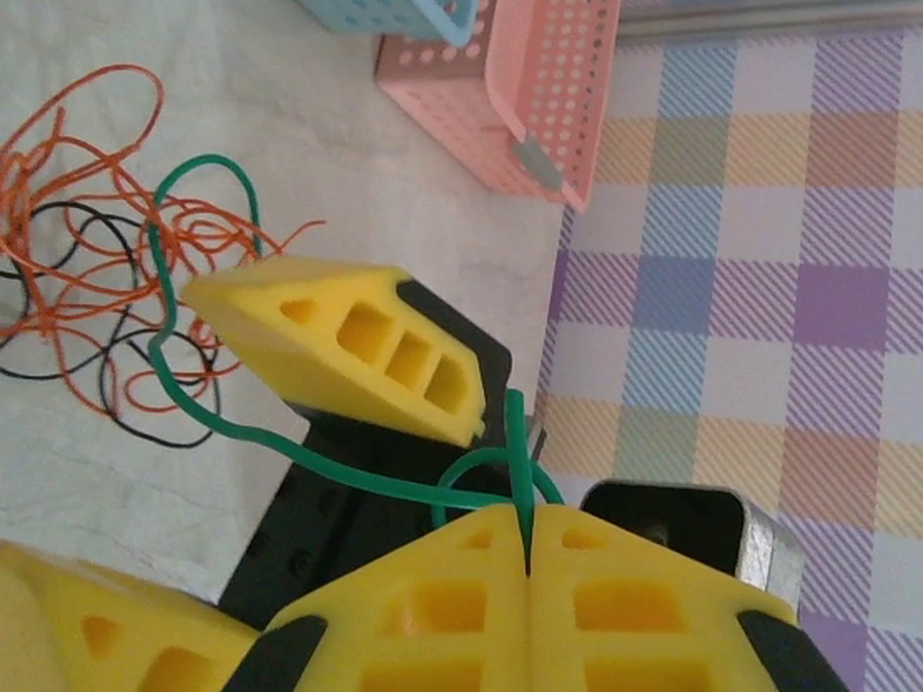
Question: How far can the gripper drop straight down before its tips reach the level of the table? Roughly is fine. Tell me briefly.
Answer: I'd estimate 22 centimeters.

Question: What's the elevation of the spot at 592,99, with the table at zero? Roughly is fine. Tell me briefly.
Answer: It's 7 centimeters up.

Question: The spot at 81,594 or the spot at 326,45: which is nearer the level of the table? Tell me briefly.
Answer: It's the spot at 326,45.

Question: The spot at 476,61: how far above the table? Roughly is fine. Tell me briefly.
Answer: Its height is 8 centimeters.

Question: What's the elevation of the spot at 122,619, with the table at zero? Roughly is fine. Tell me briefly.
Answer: It's 16 centimeters up.

